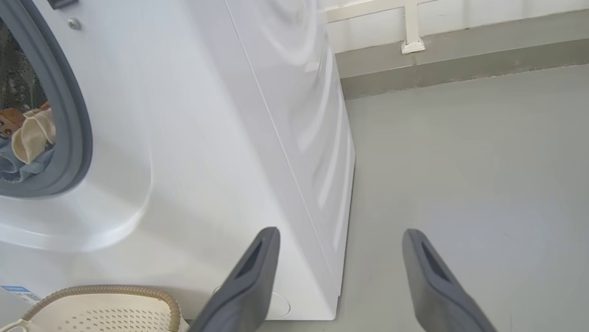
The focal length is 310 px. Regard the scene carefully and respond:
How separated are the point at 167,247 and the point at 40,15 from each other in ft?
0.792

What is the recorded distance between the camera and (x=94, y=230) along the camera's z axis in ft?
1.337

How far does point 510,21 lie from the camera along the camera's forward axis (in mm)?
929

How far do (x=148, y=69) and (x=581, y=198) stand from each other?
0.636 meters

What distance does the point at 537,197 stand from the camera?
0.492 m

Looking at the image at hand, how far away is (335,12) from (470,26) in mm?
457

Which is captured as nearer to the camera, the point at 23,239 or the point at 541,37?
the point at 23,239

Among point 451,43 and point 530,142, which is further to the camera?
point 451,43

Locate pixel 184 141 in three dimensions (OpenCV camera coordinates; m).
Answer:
(-0.087, -0.019, 0.263)

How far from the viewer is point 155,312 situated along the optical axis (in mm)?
453

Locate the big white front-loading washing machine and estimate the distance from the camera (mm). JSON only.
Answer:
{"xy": [230, 117], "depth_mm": 239}

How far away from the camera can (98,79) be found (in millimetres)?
267

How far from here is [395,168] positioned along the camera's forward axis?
0.671 metres

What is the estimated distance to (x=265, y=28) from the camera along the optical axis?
0.968 ft

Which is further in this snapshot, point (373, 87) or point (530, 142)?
point (373, 87)

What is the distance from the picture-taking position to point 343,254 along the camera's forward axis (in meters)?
0.512

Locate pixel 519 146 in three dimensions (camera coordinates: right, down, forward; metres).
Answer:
(0.470, -0.043, 0.599)

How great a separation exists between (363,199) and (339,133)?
14.9 cm
